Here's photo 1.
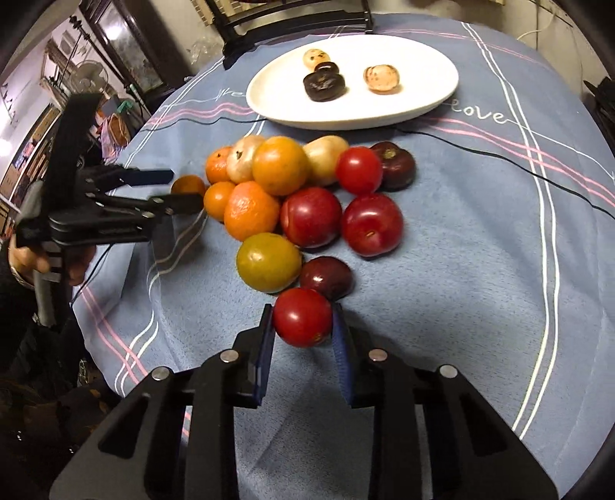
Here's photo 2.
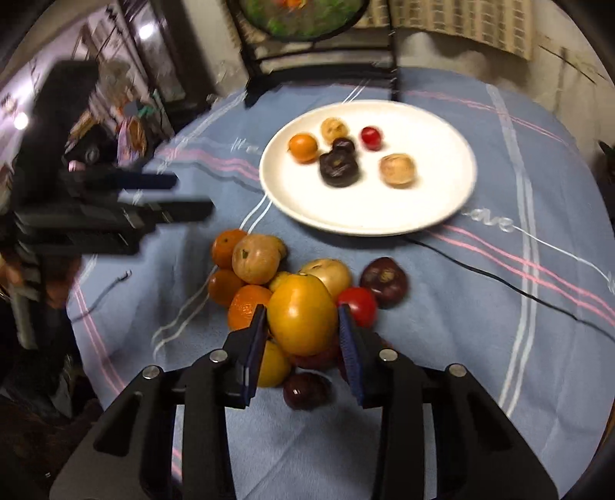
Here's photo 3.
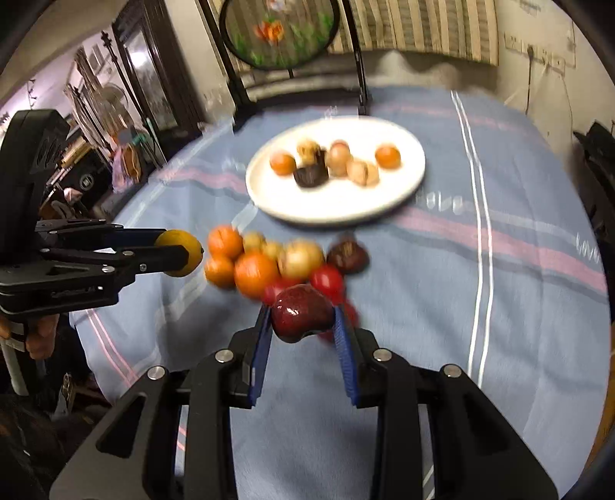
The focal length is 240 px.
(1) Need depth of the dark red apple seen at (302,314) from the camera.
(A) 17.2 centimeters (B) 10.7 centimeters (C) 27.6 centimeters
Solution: B
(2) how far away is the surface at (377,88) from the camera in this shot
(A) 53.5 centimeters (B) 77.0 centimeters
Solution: A
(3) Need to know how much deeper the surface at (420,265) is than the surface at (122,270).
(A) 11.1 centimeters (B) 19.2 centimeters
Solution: A
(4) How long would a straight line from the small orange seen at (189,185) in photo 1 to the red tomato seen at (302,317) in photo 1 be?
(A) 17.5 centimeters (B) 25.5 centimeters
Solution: A
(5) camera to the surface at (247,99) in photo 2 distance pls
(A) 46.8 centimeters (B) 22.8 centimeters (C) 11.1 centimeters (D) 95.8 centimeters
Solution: A
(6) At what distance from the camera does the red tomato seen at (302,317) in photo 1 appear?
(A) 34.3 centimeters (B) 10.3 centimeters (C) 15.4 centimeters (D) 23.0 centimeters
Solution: B
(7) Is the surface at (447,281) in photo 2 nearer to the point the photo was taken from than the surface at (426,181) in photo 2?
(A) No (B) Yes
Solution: B
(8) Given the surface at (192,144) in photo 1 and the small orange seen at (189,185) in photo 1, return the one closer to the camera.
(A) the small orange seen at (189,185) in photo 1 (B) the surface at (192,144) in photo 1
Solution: A
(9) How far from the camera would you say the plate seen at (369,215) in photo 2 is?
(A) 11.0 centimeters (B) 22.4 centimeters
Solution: B
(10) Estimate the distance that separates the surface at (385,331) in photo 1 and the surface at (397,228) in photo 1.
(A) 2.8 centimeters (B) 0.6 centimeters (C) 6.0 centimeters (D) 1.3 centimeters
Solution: C
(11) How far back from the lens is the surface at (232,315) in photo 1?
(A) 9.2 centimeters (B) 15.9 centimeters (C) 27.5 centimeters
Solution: B
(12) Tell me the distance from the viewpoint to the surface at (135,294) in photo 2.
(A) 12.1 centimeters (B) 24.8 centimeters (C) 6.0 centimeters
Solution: B
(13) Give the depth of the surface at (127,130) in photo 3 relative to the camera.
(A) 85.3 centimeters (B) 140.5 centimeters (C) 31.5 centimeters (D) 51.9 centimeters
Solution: B
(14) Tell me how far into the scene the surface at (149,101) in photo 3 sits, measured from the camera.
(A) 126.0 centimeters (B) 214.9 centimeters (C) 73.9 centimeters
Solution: A
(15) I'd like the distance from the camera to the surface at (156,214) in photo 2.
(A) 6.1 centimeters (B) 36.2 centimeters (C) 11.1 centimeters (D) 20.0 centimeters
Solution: C
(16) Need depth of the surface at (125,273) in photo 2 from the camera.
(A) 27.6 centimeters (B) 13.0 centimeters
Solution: A
